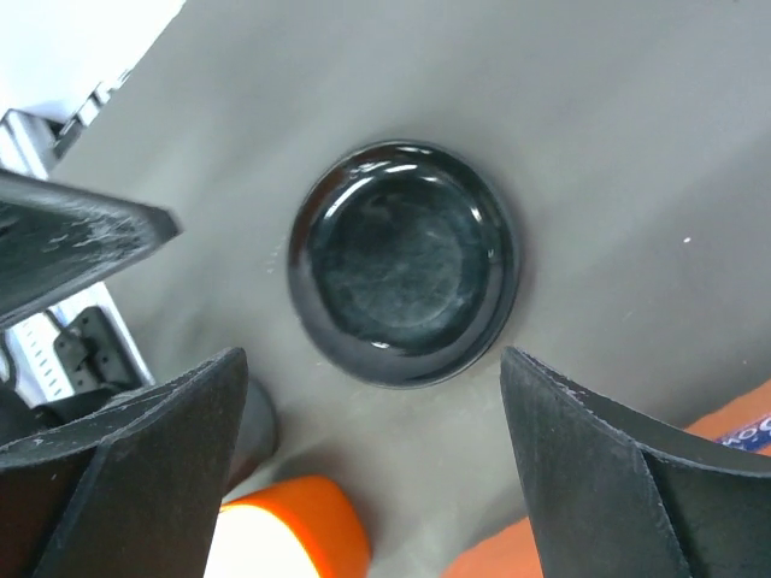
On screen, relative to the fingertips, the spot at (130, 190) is higher.
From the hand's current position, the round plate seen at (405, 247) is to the right.
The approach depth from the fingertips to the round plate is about 5in.
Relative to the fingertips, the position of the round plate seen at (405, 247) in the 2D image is higher.
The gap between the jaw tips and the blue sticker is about 6in.
